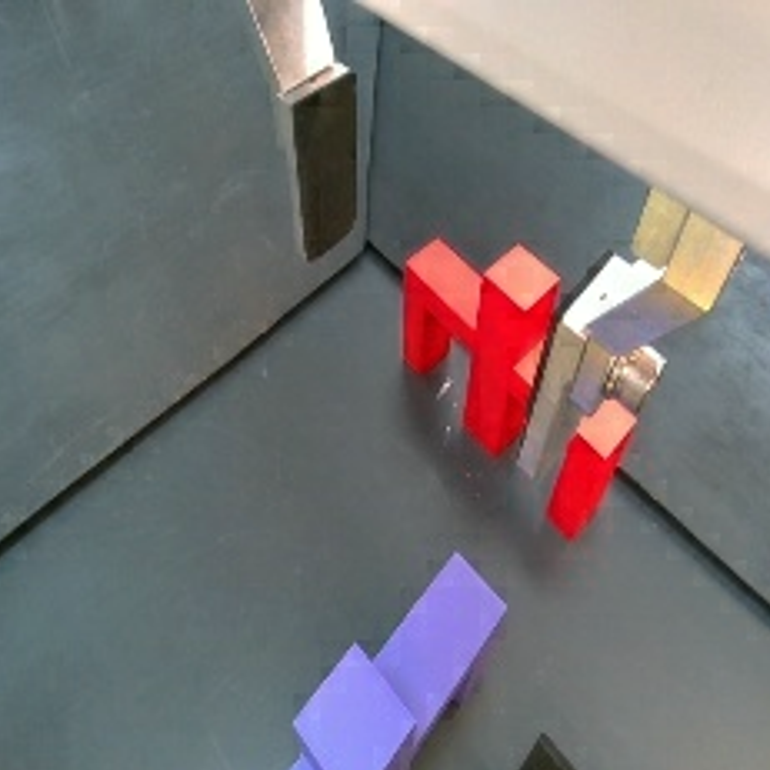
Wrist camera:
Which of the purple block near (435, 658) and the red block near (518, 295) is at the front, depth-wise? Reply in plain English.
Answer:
Out of the purple block near (435, 658) and the red block near (518, 295), closest to the camera is the purple block.
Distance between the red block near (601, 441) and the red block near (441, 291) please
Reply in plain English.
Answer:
A string stretched from the red block near (601, 441) to the red block near (441, 291) would measure 0.12 m.
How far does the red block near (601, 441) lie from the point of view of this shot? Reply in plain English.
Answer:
The red block near (601, 441) lies at roughly 0.27 m from the camera.
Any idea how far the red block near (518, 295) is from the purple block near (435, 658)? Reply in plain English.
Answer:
In the real scene, the red block near (518, 295) and the purple block near (435, 658) are separated by 0.15 m, point to point.
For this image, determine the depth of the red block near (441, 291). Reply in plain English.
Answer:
The red block near (441, 291) lies at roughly 0.33 m from the camera.
